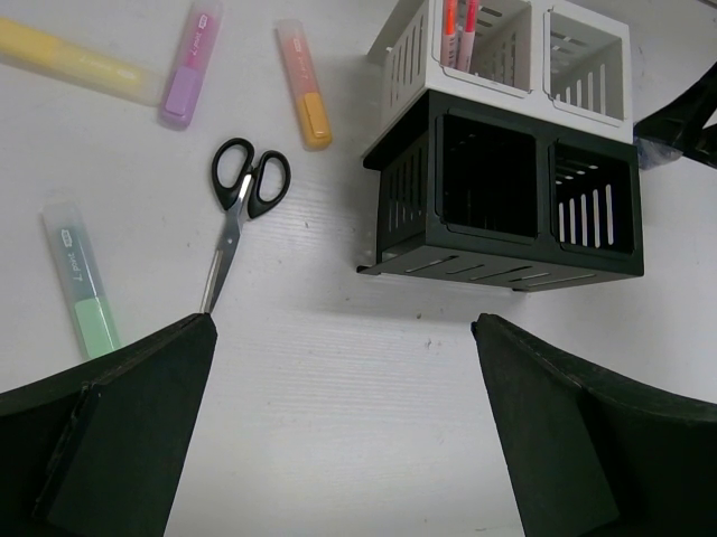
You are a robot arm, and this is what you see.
If the picture were mirrored top-to-bottom, would the scissors at column 238, row 196 then sit nearer the bottom edge than the orange highlighter at column 292, row 38?
no
If I drag the green highlighter at column 83, row 290 straight away from the orange highlighter at column 292, row 38, which way does it move in the image, left or right?
left
As a diptych made by cutting this image in two, which panel omits the green highlighter at column 83, row 290, left or right?
right
Scanning the photo from top to bottom, do you reach the orange highlighter at column 292, row 38 after the green highlighter at column 83, row 290?
no
